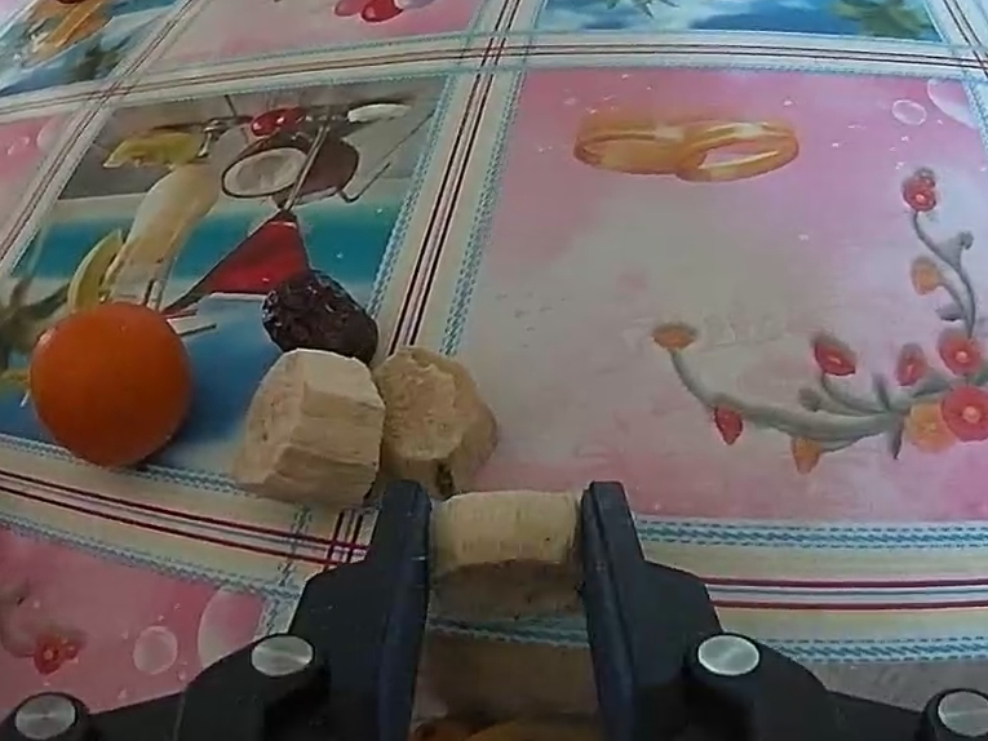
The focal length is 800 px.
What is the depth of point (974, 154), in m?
0.17
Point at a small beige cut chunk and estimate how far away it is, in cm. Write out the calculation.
Position in the image: (315, 413)
Endpoints: (297, 501), (331, 353)
Size in the image = sqrt((331 - 297)^2 + (501 - 353)^2) = 152 px
True size: about 2.5 cm
Depth = focal length * true size / size in the image = 800 * 2.5 / 152 = 13.2 cm
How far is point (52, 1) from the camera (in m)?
0.35
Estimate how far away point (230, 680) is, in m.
0.07
